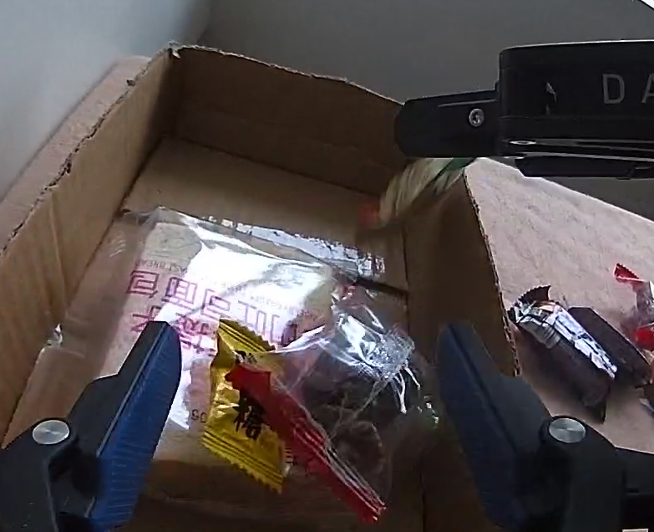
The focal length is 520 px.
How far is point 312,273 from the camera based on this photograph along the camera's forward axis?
0.206 metres

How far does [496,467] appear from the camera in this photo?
0.264 feet

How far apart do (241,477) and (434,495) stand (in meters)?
0.083

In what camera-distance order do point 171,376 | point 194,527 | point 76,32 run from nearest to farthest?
point 171,376, point 194,527, point 76,32

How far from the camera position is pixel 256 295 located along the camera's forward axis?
18.3 cm

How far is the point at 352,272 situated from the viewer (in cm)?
26.5

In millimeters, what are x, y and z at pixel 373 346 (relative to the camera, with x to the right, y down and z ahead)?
(16, 28, 175)

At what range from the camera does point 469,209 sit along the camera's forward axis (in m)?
0.233

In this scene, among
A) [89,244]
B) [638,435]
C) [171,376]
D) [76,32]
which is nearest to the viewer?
[171,376]

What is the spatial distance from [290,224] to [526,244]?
0.176 m

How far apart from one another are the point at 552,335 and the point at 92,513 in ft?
0.809

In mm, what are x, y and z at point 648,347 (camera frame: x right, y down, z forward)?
(207, 59, 284)

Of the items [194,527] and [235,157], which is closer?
[194,527]

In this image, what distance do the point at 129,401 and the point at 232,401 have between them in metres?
0.054

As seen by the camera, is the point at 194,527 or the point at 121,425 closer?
the point at 121,425

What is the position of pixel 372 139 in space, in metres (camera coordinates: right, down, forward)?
(0.028, -0.075, 0.298)

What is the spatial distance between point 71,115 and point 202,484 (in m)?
0.261

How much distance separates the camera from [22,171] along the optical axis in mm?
251

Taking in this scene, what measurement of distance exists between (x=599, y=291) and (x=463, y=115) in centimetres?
25.8

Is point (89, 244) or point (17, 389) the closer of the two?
point (17, 389)

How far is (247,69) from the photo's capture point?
0.270 m

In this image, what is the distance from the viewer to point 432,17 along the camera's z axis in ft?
2.359

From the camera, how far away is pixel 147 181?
0.841ft
